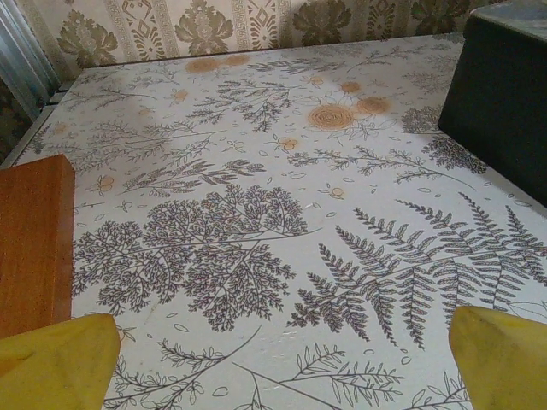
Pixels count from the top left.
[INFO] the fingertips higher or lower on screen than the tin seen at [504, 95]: lower
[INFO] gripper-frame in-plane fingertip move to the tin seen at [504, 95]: 144 mm right, 43 mm up
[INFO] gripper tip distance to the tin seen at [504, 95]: 214 mm
